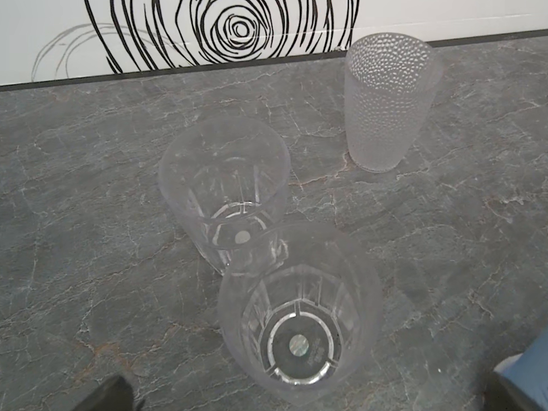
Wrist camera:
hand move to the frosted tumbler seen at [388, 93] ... 6.1 centimetres to the right, 1.8 centimetres up, 20.6 centimetres forward
